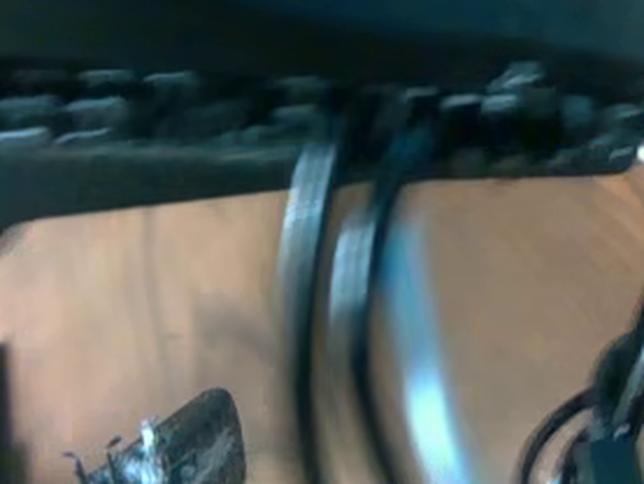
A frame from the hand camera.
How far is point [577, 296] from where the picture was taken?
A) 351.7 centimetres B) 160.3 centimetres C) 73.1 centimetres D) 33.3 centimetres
D
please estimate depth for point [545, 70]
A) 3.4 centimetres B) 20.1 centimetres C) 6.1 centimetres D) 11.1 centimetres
C
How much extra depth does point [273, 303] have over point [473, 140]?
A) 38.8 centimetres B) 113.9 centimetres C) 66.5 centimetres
A
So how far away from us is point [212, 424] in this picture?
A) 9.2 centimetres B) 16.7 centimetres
A
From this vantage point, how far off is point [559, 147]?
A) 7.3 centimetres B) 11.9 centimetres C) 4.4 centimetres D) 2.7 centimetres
A
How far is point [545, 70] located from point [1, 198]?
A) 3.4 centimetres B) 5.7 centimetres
B
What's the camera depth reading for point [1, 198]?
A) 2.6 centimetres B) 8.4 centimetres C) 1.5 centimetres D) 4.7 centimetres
B
